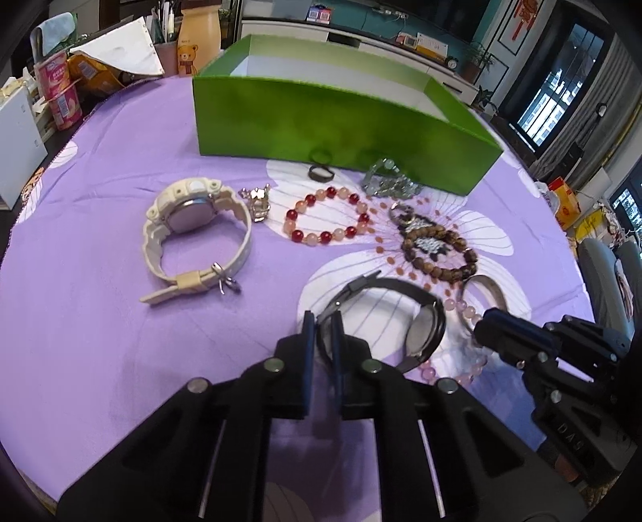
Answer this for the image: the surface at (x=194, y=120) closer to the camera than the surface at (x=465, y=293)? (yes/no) No.
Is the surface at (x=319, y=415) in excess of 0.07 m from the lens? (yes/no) Yes.
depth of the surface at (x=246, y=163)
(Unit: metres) 0.19 m.
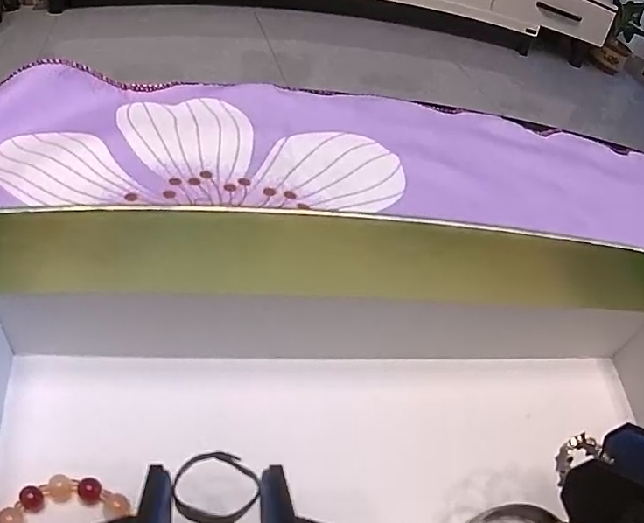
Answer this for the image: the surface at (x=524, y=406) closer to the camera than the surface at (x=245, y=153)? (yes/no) Yes.
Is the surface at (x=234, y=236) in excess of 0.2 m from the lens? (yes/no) No.
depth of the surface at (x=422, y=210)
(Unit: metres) 0.29 m.
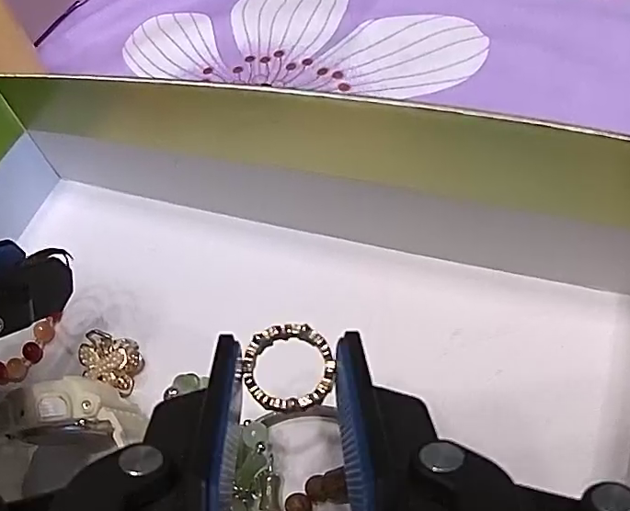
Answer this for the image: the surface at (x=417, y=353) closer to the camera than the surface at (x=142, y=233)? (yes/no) Yes.
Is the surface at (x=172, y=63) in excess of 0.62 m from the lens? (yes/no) No.
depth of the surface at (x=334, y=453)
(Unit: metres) 0.17 m.
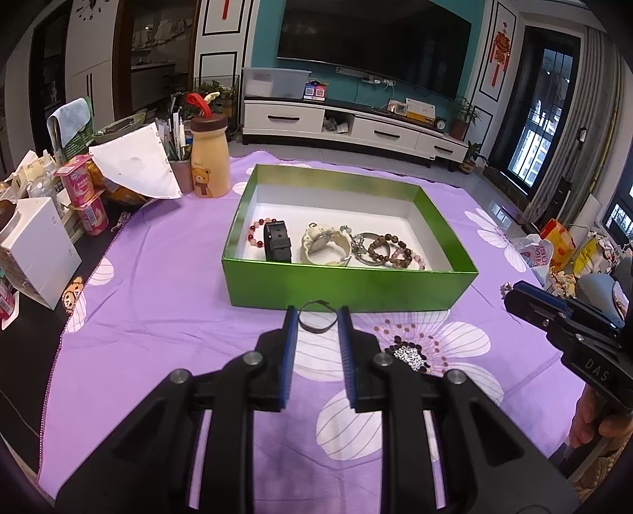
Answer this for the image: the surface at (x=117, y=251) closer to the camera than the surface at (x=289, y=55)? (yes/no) Yes.
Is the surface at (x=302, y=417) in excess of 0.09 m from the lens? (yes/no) Yes.
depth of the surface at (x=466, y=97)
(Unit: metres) 1.76 m.
